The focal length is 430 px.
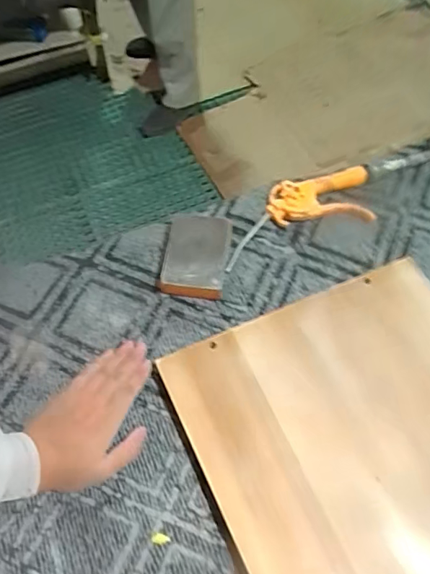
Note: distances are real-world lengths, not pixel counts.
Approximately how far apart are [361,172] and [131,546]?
0.528 meters

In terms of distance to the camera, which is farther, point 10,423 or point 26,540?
point 10,423

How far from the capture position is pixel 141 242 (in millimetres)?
564

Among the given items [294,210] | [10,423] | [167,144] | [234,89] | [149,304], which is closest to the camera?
[10,423]

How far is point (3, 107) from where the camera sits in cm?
201.1

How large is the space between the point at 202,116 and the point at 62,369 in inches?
65.48

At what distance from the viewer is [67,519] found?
382 millimetres

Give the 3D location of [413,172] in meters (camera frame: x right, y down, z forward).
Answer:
(0.261, -0.146, 0.627)

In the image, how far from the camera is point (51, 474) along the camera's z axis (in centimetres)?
38.1

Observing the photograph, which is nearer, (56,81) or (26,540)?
(26,540)

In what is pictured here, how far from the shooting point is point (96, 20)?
1967mm

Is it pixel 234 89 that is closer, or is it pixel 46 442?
pixel 46 442

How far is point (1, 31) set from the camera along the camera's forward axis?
1919 millimetres

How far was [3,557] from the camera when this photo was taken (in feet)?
1.168

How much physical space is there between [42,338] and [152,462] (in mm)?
194

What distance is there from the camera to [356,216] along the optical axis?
0.581m

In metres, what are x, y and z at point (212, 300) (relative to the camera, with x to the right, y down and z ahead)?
(-0.004, 0.019, 0.515)

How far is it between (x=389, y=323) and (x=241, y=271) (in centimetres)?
17.6

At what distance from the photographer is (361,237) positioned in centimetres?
56.8

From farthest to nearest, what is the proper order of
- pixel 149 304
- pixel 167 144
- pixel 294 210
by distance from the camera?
pixel 167 144 > pixel 294 210 > pixel 149 304

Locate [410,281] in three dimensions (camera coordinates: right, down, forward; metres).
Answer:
(0.219, -0.001, 0.510)

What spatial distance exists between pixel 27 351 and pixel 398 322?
414mm

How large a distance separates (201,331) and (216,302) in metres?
0.041
